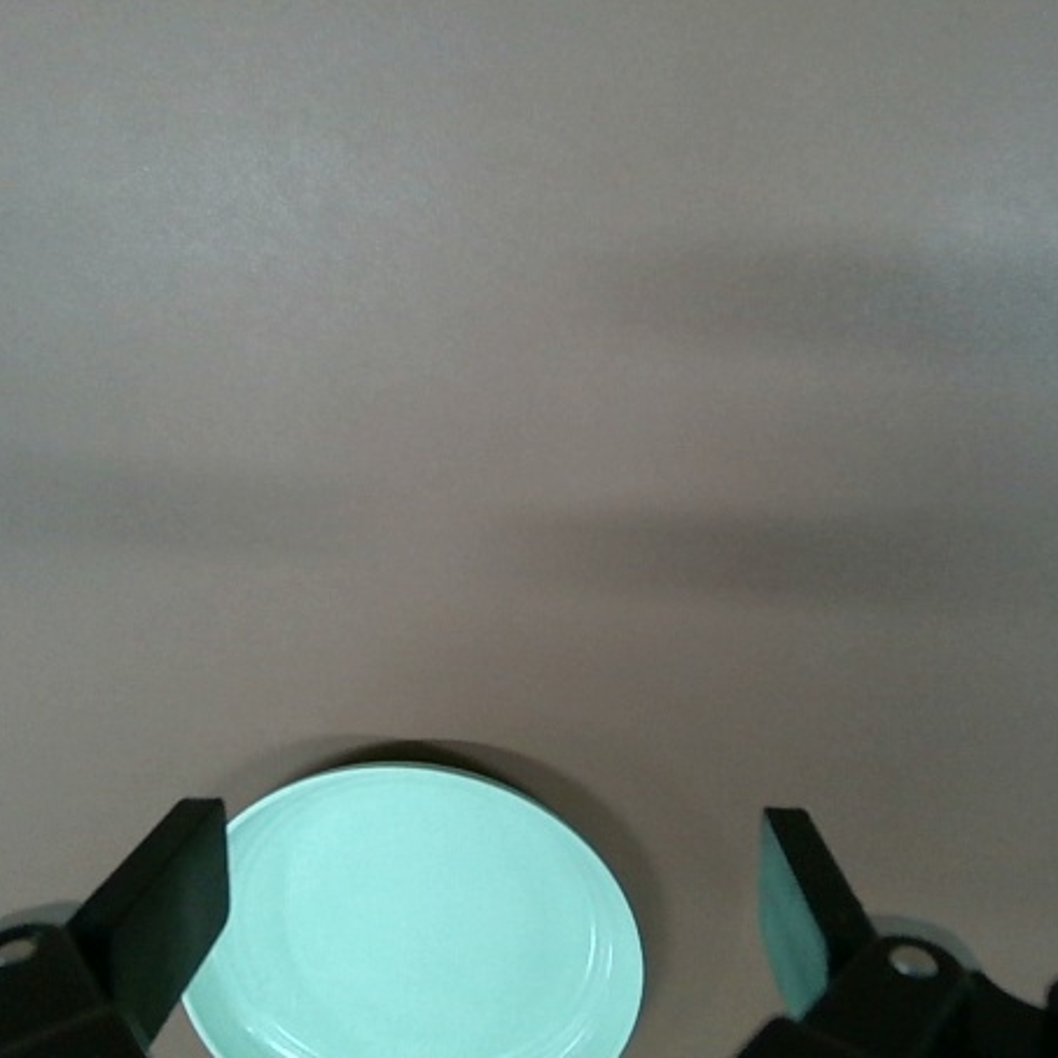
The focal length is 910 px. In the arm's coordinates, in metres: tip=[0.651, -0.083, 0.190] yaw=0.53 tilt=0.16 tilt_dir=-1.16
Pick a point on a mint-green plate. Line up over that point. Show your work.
Mint-green plate: pixel (421, 916)
Where the gripper would land: (533, 544)
Error right in the image: about -0.055 m
Error up in the image: about -0.173 m
Image right, in the arm's axes = (cos(yaw), sin(yaw)) = (cos(0.53), sin(0.53)) = (0.863, 0.506)
Image up, in the arm's axes = (-sin(yaw), cos(yaw)) = (-0.506, 0.863)
Move = error right * image right + error up * image up = -0.055 * (0.863, 0.506) + (-0.173) * (-0.506, 0.863) = (0.040, -0.177) m
New position = tip + move = (0.651, -0.083) + (0.040, -0.177) = (0.691, -0.260) m
Distance to move = sqrt(0.040^2 + (-0.177)^2) = 0.181 m
Lined up already (within 0.02 m)? 0.181 >= 0.02, so no
